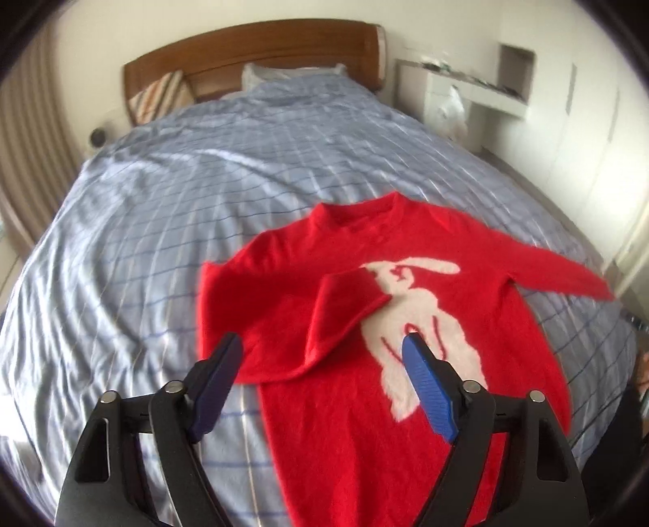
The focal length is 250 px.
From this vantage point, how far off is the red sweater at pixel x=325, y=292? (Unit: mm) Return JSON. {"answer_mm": 255}
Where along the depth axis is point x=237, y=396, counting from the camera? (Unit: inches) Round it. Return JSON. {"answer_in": 8}
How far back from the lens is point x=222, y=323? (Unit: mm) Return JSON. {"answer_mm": 225}
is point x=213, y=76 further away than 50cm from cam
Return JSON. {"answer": true}
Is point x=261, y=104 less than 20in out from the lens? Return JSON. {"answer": false}
